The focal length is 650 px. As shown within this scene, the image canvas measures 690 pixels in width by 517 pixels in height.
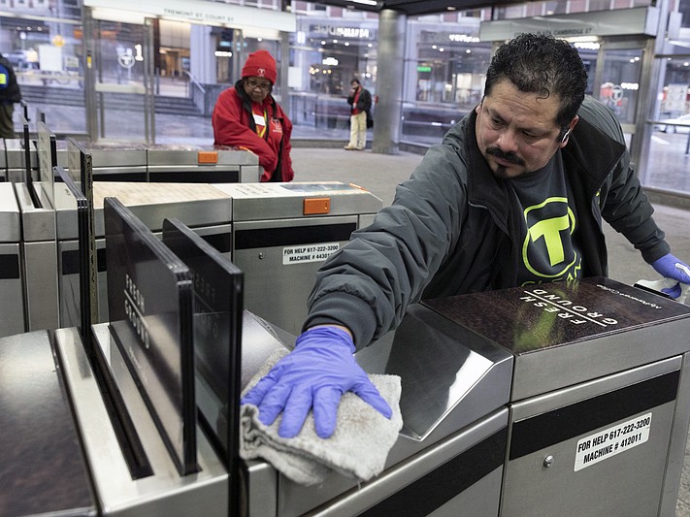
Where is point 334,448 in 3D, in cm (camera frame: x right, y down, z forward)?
(-1, 21, 71)

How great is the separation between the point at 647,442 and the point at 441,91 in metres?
12.1

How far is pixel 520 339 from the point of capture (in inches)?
42.8

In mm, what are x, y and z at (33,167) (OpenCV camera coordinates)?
(-1429, -419, 3010)

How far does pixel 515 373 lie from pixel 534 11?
10386 millimetres

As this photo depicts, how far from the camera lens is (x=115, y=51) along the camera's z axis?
10115mm

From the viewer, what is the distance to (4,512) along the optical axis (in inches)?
23.8

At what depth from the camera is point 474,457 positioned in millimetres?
996

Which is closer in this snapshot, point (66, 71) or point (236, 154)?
point (236, 154)

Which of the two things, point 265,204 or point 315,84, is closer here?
point 265,204

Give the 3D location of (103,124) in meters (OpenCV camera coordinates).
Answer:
(-3.78, -2.10, 10.24)

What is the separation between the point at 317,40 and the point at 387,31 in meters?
1.51

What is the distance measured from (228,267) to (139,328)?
220mm

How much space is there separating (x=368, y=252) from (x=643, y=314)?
556mm

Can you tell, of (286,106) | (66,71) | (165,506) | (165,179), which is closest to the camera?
(165,506)

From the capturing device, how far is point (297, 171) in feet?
30.3

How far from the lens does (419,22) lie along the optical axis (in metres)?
12.8

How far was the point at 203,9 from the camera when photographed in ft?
34.0

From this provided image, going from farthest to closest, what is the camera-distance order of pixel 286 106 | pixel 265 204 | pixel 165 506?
pixel 286 106, pixel 265 204, pixel 165 506

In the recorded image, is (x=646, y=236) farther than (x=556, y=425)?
Yes

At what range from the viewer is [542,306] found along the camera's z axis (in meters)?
1.26

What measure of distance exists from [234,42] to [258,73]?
7928 mm

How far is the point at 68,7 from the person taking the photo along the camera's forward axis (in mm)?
9901
